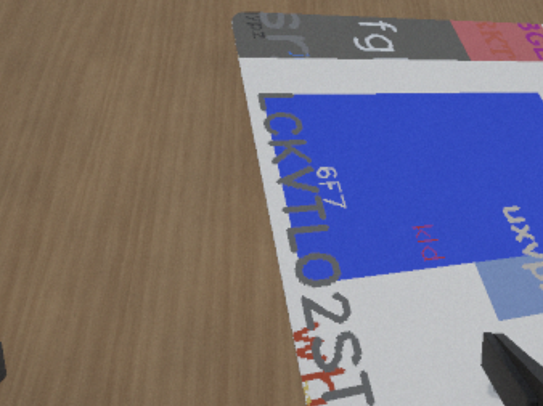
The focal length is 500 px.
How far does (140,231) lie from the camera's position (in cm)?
18.4

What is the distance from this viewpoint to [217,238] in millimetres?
186

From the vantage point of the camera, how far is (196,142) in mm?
208

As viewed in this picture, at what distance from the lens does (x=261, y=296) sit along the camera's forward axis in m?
0.18

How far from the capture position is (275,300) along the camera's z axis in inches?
6.96

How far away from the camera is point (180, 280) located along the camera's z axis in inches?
6.94

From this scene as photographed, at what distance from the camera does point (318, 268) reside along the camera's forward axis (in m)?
0.18
